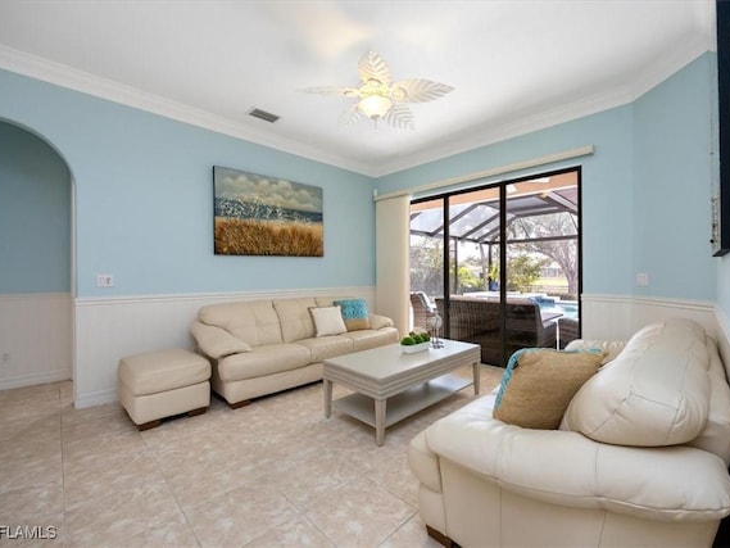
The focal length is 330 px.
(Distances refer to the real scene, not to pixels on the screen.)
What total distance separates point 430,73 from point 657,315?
280 centimetres

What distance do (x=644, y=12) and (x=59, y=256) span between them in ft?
18.3

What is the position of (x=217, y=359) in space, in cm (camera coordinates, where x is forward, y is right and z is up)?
(294, -130, -76)

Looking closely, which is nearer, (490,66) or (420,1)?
(420,1)

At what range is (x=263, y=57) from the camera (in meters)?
2.56

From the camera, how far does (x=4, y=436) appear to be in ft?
7.91

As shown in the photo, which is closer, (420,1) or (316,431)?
(420,1)

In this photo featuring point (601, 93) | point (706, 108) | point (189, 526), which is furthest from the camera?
point (601, 93)

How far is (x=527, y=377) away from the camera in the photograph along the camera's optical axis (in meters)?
1.20

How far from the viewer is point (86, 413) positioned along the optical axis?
2.79 m

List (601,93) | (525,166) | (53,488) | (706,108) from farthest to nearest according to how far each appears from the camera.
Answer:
1. (525,166)
2. (601,93)
3. (706,108)
4. (53,488)

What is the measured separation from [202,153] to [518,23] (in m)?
3.15

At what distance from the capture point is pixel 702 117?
2267mm

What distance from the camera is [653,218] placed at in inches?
105

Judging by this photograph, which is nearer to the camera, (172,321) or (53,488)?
(53,488)

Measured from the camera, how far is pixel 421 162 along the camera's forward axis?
4.63 m

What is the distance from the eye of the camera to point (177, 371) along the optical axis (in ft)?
8.64

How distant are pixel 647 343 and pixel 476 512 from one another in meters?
0.99

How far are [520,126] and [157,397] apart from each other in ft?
14.2

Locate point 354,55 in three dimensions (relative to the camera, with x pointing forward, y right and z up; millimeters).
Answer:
(2502, -71, 1673)

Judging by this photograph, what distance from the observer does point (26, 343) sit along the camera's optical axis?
3.50 m

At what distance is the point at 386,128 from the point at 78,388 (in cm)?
394

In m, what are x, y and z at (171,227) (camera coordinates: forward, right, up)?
(3.40, -1.96, 0.47)
